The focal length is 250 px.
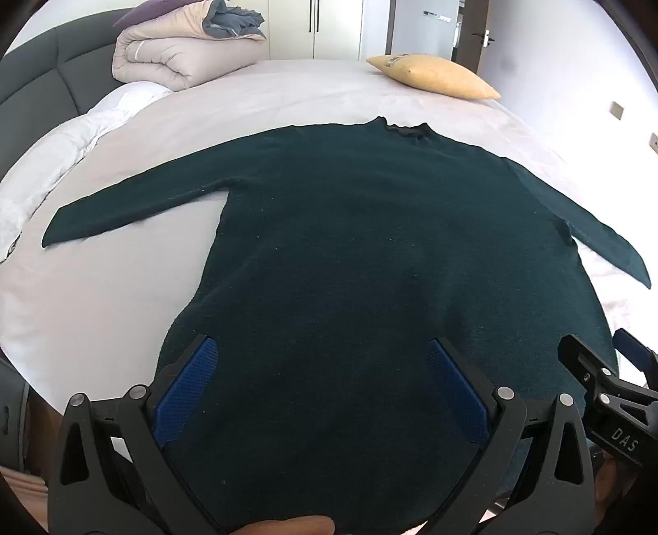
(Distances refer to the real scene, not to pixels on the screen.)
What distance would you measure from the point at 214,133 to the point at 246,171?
0.877ft

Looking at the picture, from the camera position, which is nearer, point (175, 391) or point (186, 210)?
point (175, 391)

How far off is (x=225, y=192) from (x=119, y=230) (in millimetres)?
195

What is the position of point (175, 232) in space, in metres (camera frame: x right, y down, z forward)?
(-0.201, -0.048, 0.315)

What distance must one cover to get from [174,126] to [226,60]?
26.06 inches

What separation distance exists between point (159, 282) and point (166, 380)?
239 millimetres

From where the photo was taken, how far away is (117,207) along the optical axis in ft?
1.085

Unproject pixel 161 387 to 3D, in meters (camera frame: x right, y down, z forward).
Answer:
(-0.052, 0.040, 0.066)

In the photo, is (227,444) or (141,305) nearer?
(227,444)

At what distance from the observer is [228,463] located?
11.9cm

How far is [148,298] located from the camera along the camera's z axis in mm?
250

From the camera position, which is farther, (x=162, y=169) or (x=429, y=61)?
(x=429, y=61)

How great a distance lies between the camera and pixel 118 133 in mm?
631

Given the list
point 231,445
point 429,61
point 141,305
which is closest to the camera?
point 231,445

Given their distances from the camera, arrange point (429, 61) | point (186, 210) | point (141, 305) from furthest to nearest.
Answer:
point (429, 61) > point (186, 210) > point (141, 305)

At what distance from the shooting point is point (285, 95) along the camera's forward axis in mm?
711

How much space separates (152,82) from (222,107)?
2.126ft

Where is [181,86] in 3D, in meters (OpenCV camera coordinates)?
(-0.618, -0.808, 0.804)

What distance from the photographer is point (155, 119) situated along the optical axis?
2.139ft

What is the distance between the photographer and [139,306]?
241mm

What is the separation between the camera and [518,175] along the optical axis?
1.230 ft

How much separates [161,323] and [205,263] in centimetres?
8.8

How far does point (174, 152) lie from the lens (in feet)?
1.559
